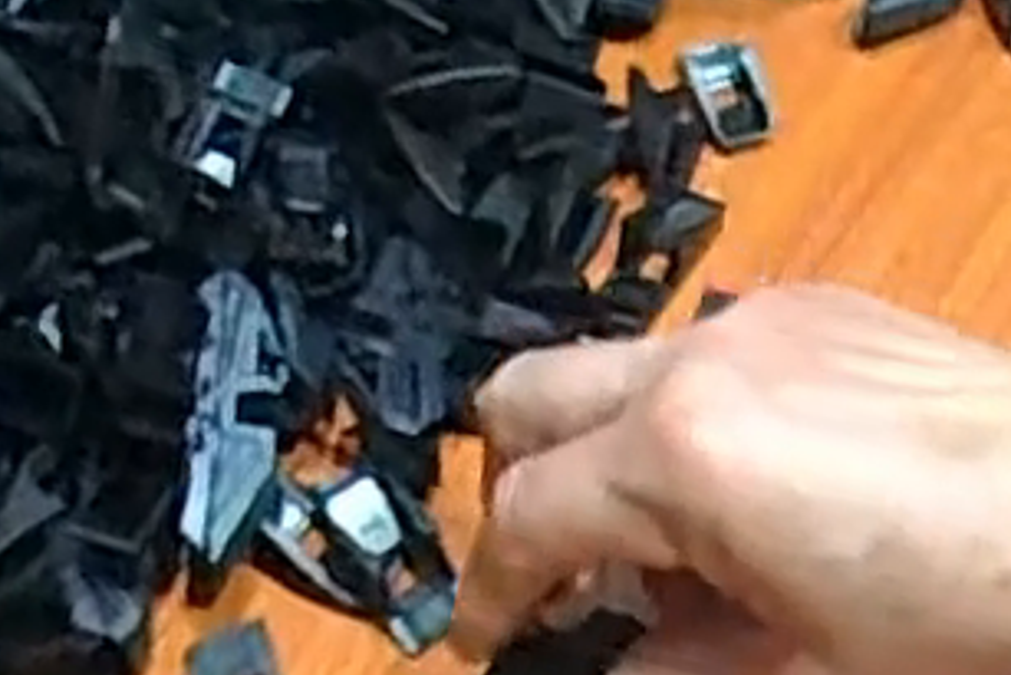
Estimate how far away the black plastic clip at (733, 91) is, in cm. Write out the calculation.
Edges: (709, 42), (749, 150)
Physical size ~ 3.2 cm
Size in pixels = sqrt((749 - 709)**2 + (150 - 42)**2) = 115 px
Focal length ~ 1940 px
Depth = focal length * physical size / size in pixels = 1940 * 3.2 / 115 = 54.0 cm
